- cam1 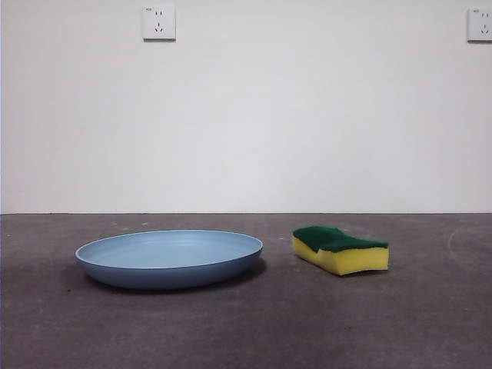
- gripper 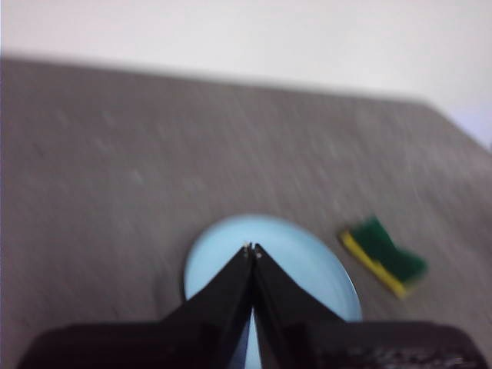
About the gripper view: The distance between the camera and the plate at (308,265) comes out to 0.444 metres.
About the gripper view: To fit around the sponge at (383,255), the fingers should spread 0.051 metres.
